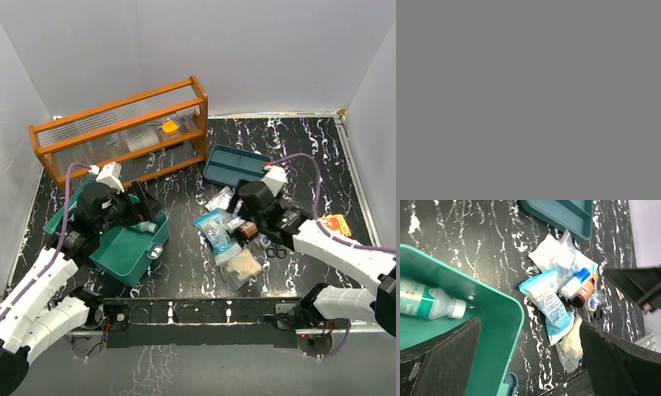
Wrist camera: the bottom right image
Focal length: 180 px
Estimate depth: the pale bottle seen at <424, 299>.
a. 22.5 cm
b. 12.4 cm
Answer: a
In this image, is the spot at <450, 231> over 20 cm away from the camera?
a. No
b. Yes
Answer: b
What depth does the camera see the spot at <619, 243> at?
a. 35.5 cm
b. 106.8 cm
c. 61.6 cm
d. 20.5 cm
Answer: c
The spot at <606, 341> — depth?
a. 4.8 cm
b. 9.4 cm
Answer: b
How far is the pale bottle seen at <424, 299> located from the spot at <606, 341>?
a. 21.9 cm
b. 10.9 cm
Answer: a
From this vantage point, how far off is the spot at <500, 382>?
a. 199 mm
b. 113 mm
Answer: a
